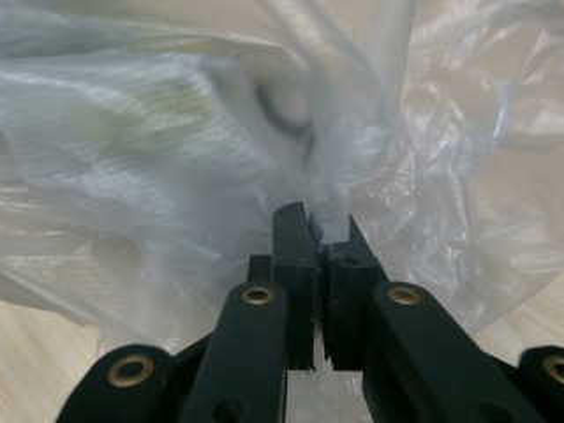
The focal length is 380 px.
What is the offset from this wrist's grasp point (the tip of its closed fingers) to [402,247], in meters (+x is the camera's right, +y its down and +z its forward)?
(0.047, 0.010, 0.059)

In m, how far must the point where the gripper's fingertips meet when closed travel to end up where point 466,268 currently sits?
0.097

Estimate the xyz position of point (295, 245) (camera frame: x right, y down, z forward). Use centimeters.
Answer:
(0.3, 0.8, 8.5)

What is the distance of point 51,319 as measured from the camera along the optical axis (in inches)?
7.13

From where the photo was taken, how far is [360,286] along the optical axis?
7.6 centimetres

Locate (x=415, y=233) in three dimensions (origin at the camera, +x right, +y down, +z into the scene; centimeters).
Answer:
(6.0, 1.0, 17.3)

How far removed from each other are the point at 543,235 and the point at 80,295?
21.3cm

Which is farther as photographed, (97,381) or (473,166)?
(473,166)

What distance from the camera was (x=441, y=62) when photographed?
194 mm

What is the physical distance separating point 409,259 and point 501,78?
10.7 centimetres

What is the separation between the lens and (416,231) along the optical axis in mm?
173

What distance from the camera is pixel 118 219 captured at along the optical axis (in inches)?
6.77

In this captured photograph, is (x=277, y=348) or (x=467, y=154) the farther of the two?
(x=467, y=154)

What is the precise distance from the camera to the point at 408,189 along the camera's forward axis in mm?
176

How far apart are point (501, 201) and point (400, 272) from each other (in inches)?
2.34

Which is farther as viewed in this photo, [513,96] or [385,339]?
[513,96]

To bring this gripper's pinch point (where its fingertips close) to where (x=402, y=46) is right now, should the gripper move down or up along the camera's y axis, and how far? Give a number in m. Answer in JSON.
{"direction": "up", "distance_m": 0.089}

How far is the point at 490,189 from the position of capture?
0.180 metres

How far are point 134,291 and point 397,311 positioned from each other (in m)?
0.135

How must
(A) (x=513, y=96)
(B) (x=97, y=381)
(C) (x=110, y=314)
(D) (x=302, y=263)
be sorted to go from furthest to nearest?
(A) (x=513, y=96) → (C) (x=110, y=314) → (D) (x=302, y=263) → (B) (x=97, y=381)

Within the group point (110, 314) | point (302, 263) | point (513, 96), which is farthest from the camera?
point (513, 96)

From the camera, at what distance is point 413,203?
17.5 centimetres

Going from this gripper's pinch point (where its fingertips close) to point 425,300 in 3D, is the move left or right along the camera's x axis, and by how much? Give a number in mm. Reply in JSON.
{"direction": "right", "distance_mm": 19}

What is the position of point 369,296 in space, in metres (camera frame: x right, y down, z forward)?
(0.017, 0.017, 0.076)

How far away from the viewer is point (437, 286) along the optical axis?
17.0 cm

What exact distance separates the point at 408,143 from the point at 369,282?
12.2 cm

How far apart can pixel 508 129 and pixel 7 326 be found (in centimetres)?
26.1
